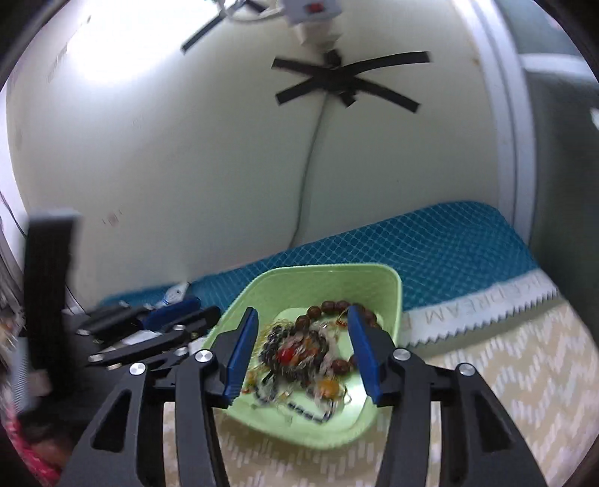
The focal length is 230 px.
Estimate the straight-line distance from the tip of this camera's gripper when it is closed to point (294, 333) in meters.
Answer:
0.105

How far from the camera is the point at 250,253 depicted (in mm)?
412

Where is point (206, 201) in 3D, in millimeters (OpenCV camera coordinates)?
(-161, -92, 362)

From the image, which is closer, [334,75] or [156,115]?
[334,75]

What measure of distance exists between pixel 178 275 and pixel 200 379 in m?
0.461

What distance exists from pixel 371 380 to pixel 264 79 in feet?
1.157

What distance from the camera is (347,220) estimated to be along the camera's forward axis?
367 millimetres

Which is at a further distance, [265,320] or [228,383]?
[265,320]

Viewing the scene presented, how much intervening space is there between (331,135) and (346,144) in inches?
1.02

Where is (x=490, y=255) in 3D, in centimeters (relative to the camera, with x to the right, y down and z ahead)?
(24.8, 0.0, 22.5)

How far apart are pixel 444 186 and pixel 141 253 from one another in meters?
0.622

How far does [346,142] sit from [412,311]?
24.4 cm

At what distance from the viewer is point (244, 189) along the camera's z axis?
1.143 feet

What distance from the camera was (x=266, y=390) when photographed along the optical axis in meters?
0.184

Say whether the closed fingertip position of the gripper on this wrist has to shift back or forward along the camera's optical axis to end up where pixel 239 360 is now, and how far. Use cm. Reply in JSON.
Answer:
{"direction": "back", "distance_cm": 4.6}

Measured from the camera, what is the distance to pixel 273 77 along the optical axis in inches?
9.83

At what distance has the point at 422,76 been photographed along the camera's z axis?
227 millimetres

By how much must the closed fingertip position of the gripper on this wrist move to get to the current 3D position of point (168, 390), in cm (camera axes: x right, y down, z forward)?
(-4.9, 1.1, -6.8)

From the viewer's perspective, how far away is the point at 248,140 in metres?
0.304

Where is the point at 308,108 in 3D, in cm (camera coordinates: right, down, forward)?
(1.0, -20.7, 27.5)

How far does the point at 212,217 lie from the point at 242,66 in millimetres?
257

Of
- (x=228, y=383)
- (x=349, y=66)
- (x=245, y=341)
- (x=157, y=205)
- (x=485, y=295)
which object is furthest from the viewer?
(x=157, y=205)

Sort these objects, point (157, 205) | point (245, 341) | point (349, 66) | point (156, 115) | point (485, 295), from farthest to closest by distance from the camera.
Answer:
point (157, 205)
point (156, 115)
point (349, 66)
point (485, 295)
point (245, 341)

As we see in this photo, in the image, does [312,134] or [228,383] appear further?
[312,134]

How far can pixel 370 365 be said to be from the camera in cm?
8.0

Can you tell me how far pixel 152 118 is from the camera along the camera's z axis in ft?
0.906

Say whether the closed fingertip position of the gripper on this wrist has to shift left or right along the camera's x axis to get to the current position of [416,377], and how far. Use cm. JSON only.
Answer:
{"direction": "right", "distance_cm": 3.8}
